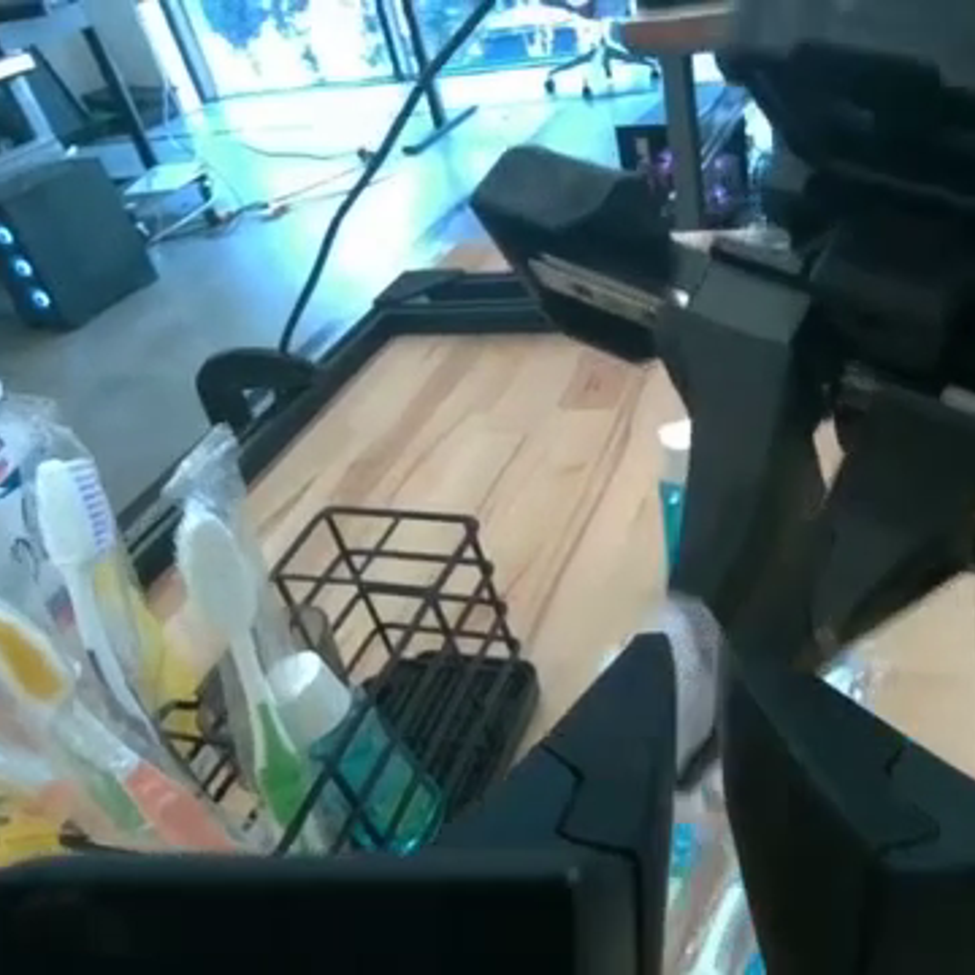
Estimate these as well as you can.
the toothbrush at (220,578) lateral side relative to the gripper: left
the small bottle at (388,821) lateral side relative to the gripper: left
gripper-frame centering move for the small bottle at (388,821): 91 mm to the left; 154 mm down
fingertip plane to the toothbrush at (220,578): 88 mm
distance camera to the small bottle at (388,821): 303 mm
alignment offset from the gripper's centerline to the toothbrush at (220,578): 104 mm to the left; 32 mm down
